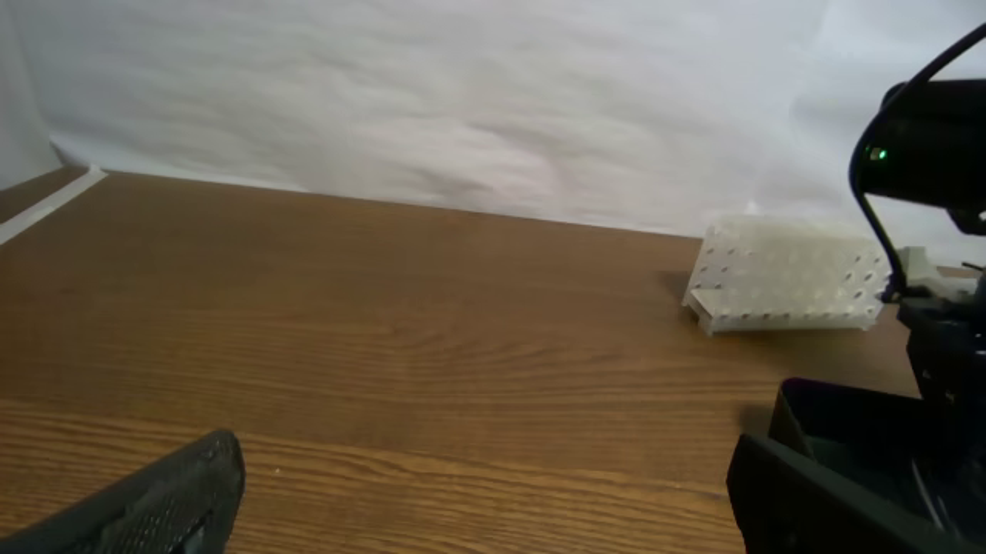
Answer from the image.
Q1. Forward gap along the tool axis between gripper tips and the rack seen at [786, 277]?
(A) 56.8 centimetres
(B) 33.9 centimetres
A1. B

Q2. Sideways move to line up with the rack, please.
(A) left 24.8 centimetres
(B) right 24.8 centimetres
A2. B

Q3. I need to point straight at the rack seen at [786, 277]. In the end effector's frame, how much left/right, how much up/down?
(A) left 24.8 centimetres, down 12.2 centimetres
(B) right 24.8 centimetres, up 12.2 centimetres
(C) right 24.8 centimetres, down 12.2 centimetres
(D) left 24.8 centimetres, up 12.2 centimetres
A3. C

